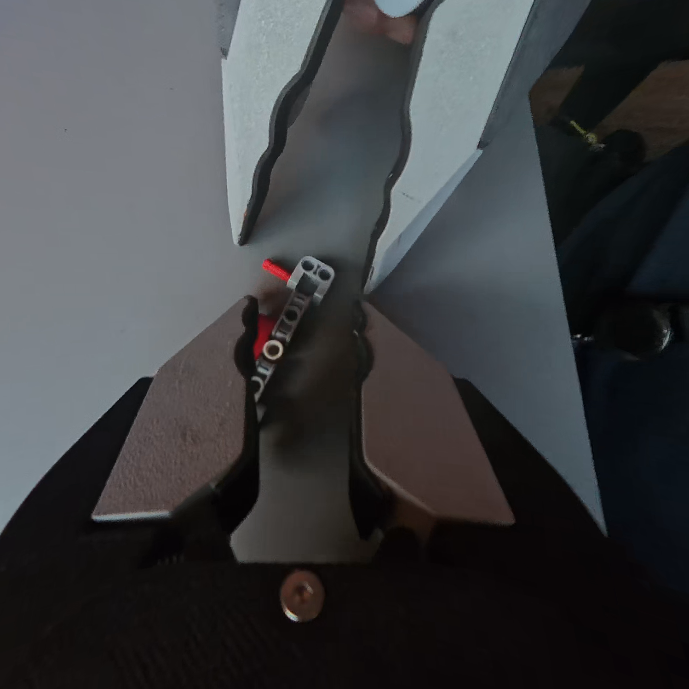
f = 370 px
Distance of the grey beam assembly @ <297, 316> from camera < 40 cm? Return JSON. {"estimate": true}
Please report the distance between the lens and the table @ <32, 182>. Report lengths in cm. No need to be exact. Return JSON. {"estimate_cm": 15}
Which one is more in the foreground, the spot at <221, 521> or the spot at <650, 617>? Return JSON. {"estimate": "spot at <221, 521>"}
